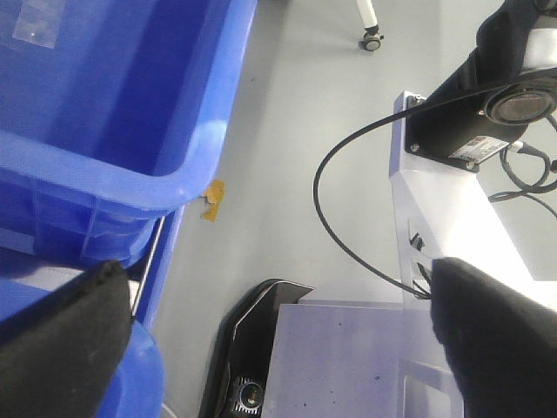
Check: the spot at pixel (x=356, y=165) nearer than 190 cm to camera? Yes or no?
Yes

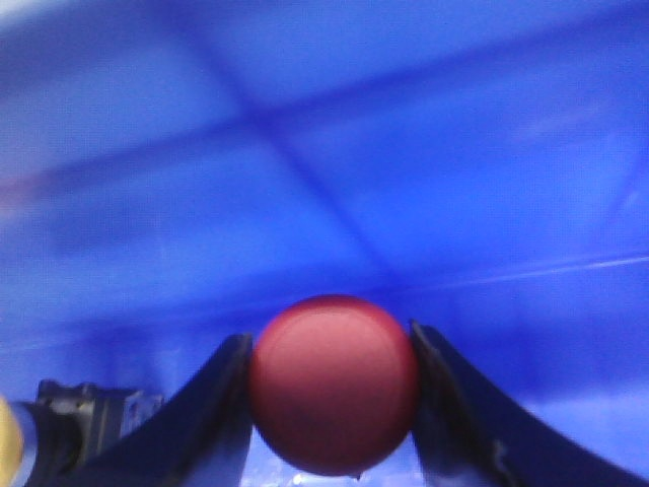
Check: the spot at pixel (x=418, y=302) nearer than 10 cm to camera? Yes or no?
No

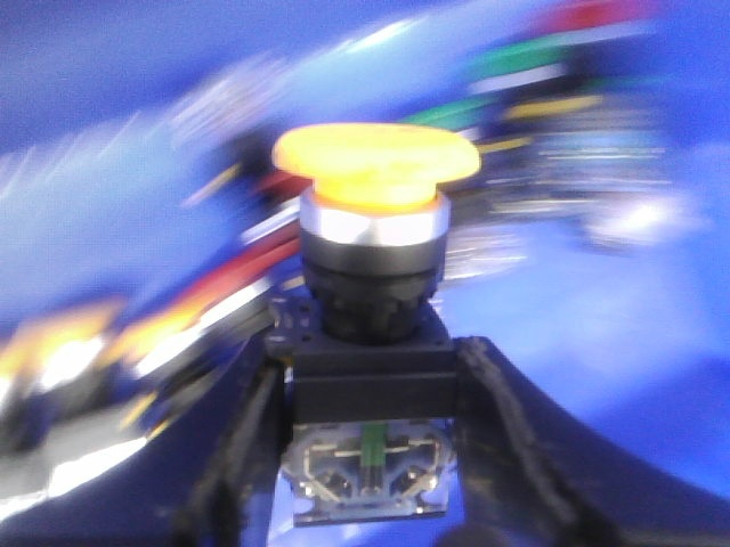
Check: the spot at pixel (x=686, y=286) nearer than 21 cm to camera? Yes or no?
No

